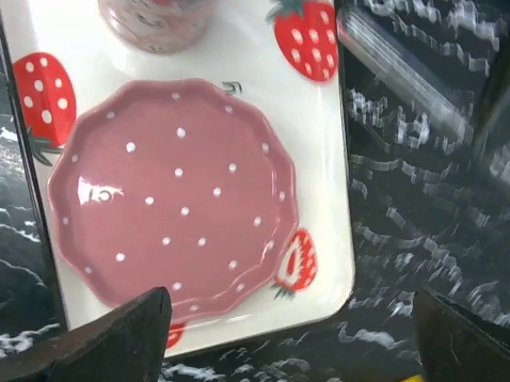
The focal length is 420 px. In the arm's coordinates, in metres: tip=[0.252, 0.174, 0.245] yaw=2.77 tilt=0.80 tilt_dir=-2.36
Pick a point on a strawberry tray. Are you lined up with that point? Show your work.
Strawberry tray: at (251, 53)
Spot straight below the gripper: (191, 228)
Error right in the picture: about 0.059 m
Error up in the picture: about 0.148 m
Picture right, in the arm's axes = (cos(yaw), sin(yaw)) = (cos(2.77), sin(2.77)) = (-0.932, 0.363)
Picture up, in the arm's axes = (-sin(yaw), cos(yaw)) = (-0.363, -0.932)
Move = error right * picture right + error up * picture up = 0.059 * (-0.932, 0.363) + 0.148 * (-0.363, -0.932) = (-0.109, -0.117) m
New position = tip + move = (0.252, 0.174) + (-0.109, -0.117) = (0.143, 0.057) m
Length of the move = sqrt((-0.109)^2 + (-0.117)^2) = 0.160 m
Lined up (within 0.02 m)? 0.160 >= 0.02, so no
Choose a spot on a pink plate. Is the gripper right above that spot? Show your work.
Pink plate: at (173, 179)
Spot straight below the gripper: (191, 228)
Error right in the picture: about -0.013 m
Error up in the picture: about 0.041 m
Picture right, in the arm's axes = (cos(yaw), sin(yaw)) = (cos(2.77), sin(2.77)) = (-0.932, 0.363)
Picture up, in the arm's axes = (-sin(yaw), cos(yaw)) = (-0.363, -0.932)
Move = error right * picture right + error up * picture up = -0.013 * (-0.932, 0.363) + 0.041 * (-0.363, -0.932) = (-0.003, -0.043) m
New position = tip + move = (0.252, 0.174) + (-0.003, -0.043) = (0.249, 0.131) m
Length of the move = sqrt((-0.003)^2 + (-0.043)^2) = 0.043 m
Lined up (within 0.02 m)? 0.043 >= 0.02, so no
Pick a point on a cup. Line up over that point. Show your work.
Cup: at (158, 16)
Spot straight below the gripper: (191, 228)
Error right in the picture: about -0.026 m
Error up in the picture: about 0.140 m
Picture right, in the arm's axes = (cos(yaw), sin(yaw)) = (cos(2.77), sin(2.77)) = (-0.932, 0.363)
Picture up, in the arm's axes = (-sin(yaw), cos(yaw)) = (-0.363, -0.932)
Move = error right * picture right + error up * picture up = -0.026 * (-0.932, 0.363) + 0.140 * (-0.363, -0.932) = (-0.027, -0.140) m
New position = tip + move = (0.252, 0.174) + (-0.027, -0.140) = (0.225, 0.034) m
Length of the move = sqrt((-0.027)^2 + (-0.140)^2) = 0.143 m
Lined up before moving (within 0.02 m)? 0.143 >= 0.02, so no
